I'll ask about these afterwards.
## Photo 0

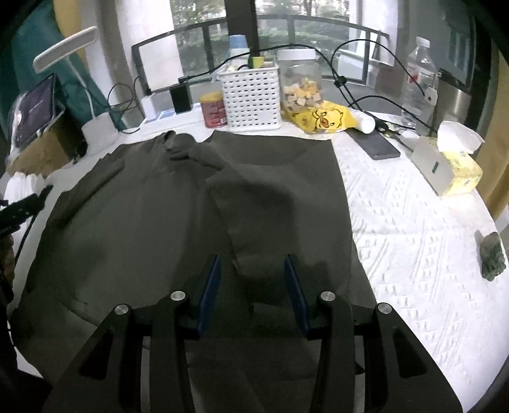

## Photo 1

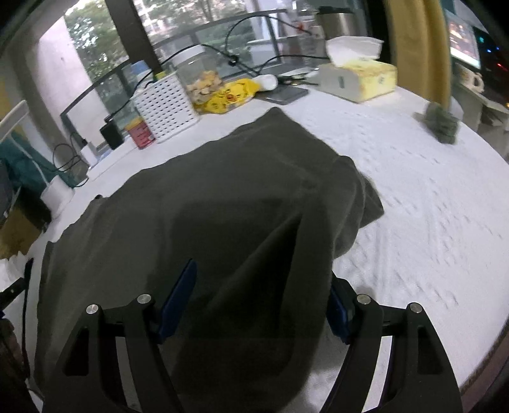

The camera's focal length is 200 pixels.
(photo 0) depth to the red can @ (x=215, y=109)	12.9 inches
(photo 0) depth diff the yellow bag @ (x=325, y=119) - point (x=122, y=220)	2.4 inches
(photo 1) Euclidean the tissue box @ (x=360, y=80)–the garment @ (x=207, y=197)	9.8 inches
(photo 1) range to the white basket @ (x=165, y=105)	11.6 inches
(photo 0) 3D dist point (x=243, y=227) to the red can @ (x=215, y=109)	10.0 inches
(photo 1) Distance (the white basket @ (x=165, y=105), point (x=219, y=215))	10.6 inches
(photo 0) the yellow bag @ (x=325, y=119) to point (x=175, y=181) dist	9.6 inches
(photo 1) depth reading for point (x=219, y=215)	6.0 inches
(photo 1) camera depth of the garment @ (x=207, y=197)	6.7 inches
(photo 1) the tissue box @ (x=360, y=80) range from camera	7.7 inches
